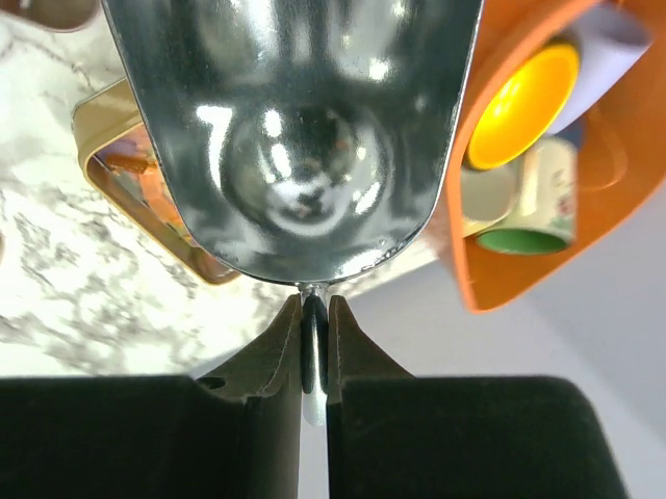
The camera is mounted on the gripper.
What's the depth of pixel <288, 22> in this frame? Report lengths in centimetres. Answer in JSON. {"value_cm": 8.0}
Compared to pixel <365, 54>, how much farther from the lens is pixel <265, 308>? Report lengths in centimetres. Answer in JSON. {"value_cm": 47.5}
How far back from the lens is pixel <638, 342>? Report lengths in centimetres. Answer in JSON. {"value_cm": 54.9}
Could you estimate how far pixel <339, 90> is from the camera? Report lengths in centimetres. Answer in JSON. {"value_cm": 9.0}
